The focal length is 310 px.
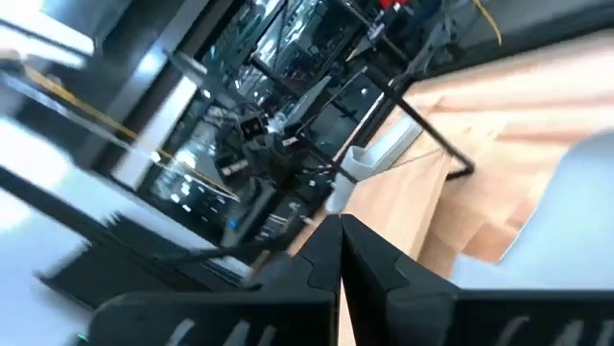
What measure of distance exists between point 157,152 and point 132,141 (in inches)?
10.95

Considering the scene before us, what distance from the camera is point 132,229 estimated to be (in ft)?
11.074

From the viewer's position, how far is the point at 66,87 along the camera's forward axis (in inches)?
125.87

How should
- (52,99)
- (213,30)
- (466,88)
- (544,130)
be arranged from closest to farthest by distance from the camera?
(544,130), (466,88), (52,99), (213,30)

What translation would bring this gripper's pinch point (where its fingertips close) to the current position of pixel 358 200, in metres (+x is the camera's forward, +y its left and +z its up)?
(0.374, -0.060, -0.022)

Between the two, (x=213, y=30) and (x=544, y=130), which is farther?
(x=213, y=30)

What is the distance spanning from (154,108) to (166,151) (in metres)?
0.509

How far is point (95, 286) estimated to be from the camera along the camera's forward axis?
259.8 centimetres

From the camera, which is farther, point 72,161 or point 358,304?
point 72,161

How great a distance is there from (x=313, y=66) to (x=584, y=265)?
12.855 ft

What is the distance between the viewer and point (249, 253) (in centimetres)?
78.0

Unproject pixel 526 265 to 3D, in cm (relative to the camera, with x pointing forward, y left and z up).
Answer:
(24.7, -17.1, -7.3)

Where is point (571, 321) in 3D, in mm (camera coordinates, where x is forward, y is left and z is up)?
(35, -29, -17)

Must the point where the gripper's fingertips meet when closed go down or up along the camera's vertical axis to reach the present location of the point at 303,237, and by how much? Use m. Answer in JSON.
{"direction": "down", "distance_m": 0.132}

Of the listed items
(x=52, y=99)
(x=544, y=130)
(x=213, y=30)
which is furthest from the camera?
(x=213, y=30)

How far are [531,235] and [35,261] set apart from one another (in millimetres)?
3382

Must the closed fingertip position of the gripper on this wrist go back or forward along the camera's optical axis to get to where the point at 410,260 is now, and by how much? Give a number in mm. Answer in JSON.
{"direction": "back", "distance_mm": 38}

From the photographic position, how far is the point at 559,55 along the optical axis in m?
0.370

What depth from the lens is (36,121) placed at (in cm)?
305.6

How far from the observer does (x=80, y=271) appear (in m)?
2.625

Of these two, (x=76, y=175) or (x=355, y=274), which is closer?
(x=355, y=274)

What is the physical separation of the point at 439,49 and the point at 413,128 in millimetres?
242

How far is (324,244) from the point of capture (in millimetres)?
79

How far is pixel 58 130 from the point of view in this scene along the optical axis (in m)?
3.142

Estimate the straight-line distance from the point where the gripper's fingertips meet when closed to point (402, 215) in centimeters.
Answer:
26.4

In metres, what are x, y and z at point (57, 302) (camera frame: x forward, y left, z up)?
(2.406, 1.998, -0.998)

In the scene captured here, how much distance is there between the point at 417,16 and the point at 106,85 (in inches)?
141.15
